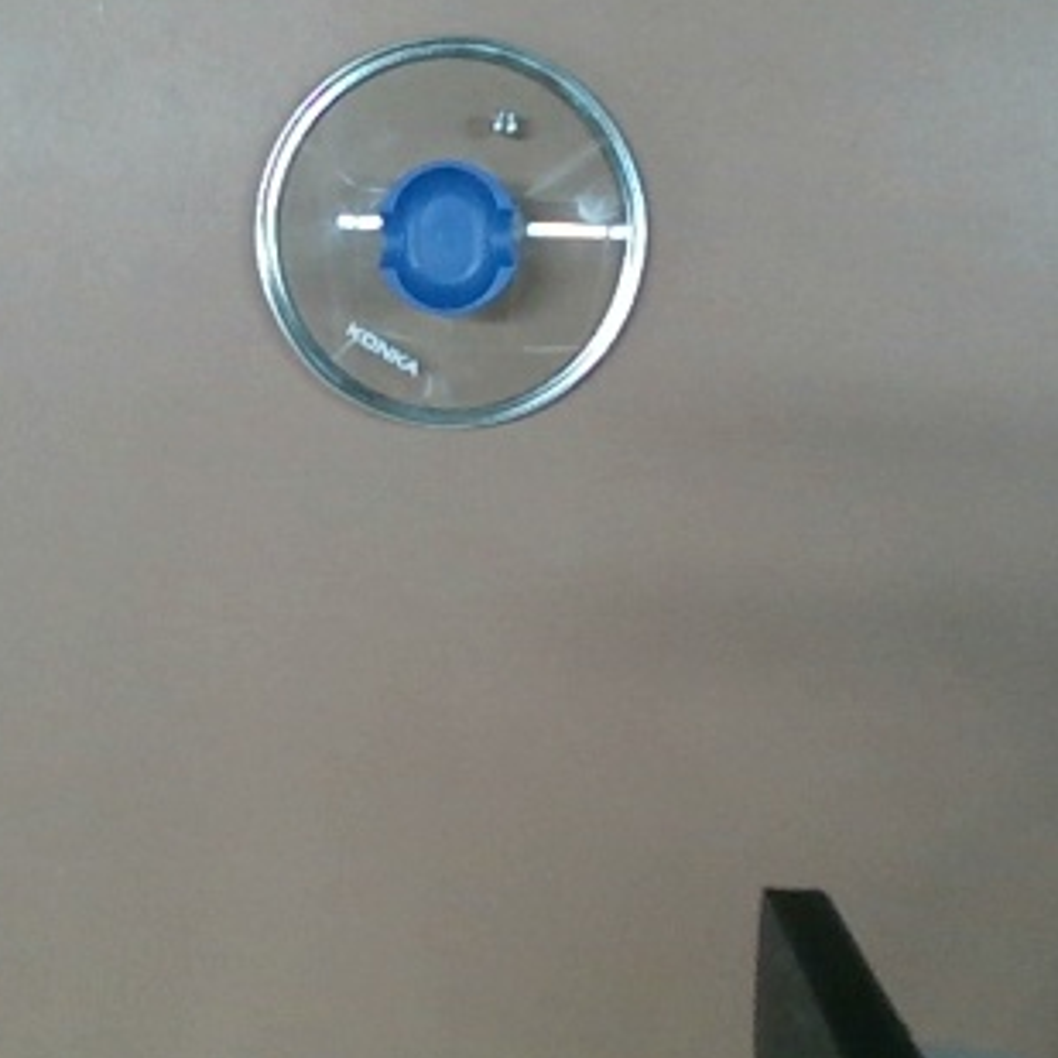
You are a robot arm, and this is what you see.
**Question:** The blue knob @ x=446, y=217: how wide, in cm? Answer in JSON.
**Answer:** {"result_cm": 5.3}

